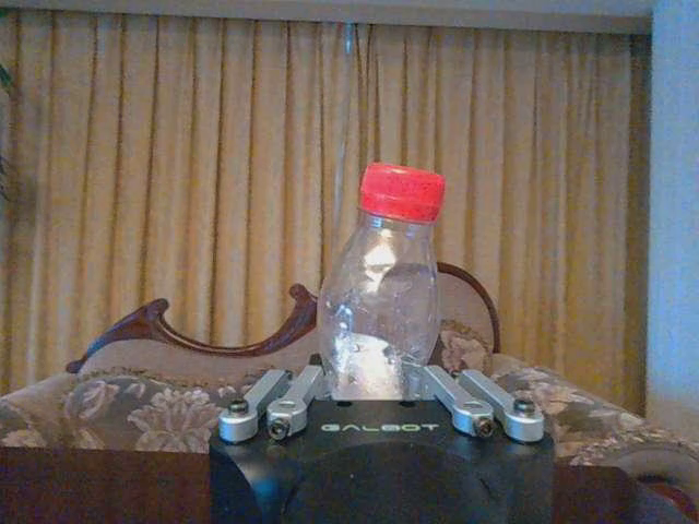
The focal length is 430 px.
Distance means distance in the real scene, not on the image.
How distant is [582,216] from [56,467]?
246.9 centimetres

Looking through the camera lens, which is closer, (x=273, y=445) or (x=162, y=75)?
(x=273, y=445)

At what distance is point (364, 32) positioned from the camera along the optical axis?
2.282m

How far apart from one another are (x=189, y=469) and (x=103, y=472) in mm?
94

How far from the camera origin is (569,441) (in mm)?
896

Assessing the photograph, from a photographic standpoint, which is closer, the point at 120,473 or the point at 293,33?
the point at 120,473

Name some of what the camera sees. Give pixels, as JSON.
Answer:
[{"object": "clear bottle", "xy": [381, 296]}]

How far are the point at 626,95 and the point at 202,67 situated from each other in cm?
228.2

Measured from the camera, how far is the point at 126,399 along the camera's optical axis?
4.612 ft

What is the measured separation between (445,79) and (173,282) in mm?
1805

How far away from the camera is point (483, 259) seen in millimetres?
2279

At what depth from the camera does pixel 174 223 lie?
222.4cm

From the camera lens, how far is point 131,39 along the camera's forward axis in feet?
7.361

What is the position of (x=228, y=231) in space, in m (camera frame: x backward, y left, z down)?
(-2.234, 0.606, -0.174)

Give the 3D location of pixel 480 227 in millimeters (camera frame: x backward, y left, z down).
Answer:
(-2284, -721, -202)

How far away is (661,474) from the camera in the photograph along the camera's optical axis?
84.6cm

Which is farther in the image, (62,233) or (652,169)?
(62,233)

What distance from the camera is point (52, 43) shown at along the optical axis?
2235 mm
